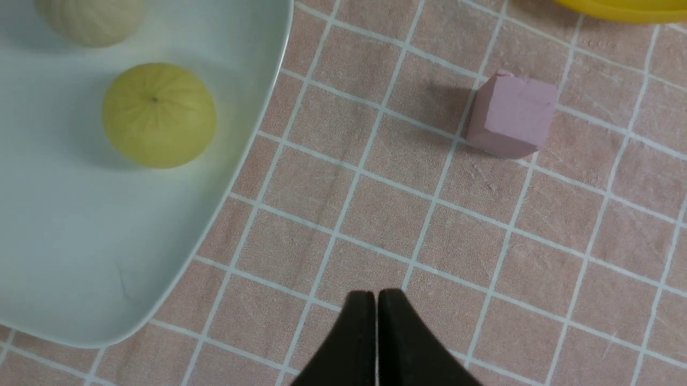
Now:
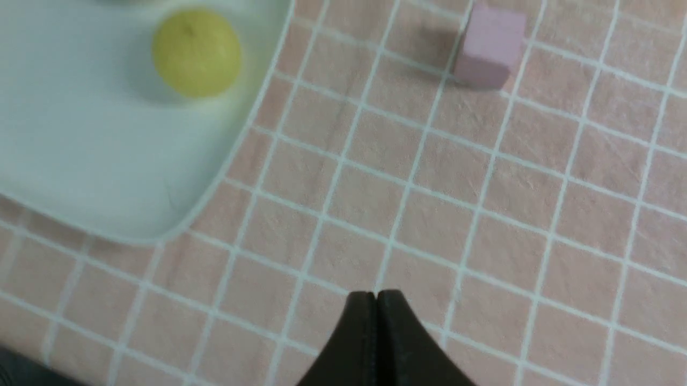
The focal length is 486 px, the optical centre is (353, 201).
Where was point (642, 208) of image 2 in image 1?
[663, 292]
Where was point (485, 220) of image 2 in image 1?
[497, 304]
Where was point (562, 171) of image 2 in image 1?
[583, 251]
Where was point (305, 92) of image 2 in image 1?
[293, 155]
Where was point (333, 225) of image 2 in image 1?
[322, 310]
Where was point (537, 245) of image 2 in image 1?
[552, 333]
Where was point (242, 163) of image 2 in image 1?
[217, 238]
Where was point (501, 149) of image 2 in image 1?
[518, 224]
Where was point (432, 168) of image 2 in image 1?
[439, 246]
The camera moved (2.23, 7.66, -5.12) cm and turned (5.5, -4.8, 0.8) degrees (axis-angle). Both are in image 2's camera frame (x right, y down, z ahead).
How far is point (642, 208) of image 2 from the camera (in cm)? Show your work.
Same point in image 1: (663, 292)
Lens distortion: small
Corrected for the turn = (663, 292) rotated by (-5.5, 4.8, -0.8) degrees = (734, 344)
Shift in y = 344 − 208 = 136 px
Pixels from centre = 344 − 201 = 143 px
Depth = (focal length × move down − pixels from centre × move ahead) / shift = (486 × 7.66 − 143 × (-5.12)) / 136 = (3722.76 − (-732.16)) / 136 = 4454.92 / 136 = 32.8 cm
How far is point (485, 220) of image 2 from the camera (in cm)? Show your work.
Same point in image 1: (497, 304)
Lens distortion: small
Corrected for the turn = (497, 304) rotated by (-5.5, 4.8, -0.8) degrees = (549, 355)
Shift in y = 355 − 220 = 135 px
Pixels from centre = 355 − 201 = 154 px
Depth = (focal length × move down − pixels from centre × move ahead) / shift = (486 × 7.66 − 154 × (-5.12)) / 135 = (3722.76 − (-788.48)) / 135 = 4511.24 / 135 = 33.4 cm
